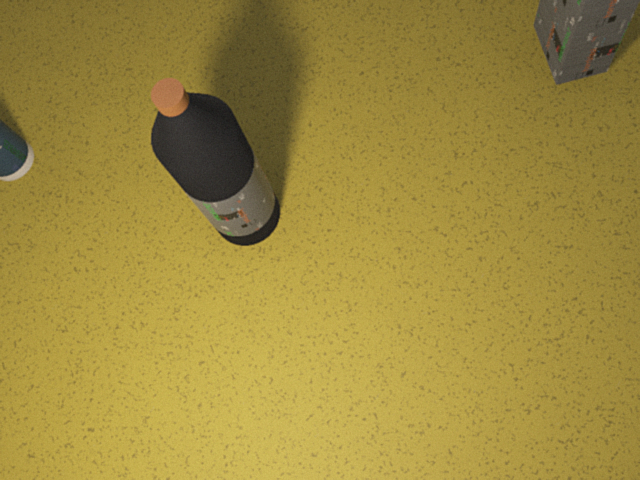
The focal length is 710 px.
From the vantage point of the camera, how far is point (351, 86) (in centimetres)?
96.4

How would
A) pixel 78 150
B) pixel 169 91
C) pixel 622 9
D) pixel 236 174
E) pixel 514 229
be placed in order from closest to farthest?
pixel 169 91, pixel 236 174, pixel 622 9, pixel 514 229, pixel 78 150

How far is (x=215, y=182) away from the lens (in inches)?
28.41

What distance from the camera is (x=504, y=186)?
89.1 centimetres

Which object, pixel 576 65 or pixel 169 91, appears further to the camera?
pixel 576 65

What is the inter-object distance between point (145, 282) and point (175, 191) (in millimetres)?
128

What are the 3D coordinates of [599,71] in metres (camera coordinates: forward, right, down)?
(0.915, 0.358, -0.216)

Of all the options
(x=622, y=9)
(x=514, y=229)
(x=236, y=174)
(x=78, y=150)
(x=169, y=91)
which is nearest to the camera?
(x=169, y=91)

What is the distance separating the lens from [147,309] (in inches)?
35.56

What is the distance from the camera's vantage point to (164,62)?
3.331 feet

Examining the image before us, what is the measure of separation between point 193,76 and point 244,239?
26.9 centimetres

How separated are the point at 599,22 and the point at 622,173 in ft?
0.613

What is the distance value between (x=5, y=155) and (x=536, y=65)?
70.6cm

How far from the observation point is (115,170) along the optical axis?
972 mm

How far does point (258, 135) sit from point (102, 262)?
0.264 m

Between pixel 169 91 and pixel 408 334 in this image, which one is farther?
pixel 408 334

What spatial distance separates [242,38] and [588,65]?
46.5cm

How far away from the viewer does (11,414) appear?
34.80 inches

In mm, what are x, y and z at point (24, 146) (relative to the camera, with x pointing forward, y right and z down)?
(973, -402, -127)

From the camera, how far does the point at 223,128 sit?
686 mm

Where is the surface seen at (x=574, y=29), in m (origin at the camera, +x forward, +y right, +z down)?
(0.812, 0.289, -0.239)

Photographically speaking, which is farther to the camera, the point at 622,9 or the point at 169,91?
the point at 622,9

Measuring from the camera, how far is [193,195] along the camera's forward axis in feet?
2.486
